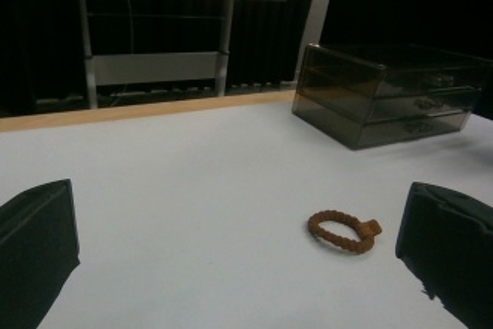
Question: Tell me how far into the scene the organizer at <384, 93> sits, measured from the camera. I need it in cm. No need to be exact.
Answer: 38 centimetres

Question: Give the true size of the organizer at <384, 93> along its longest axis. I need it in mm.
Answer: 262 millimetres

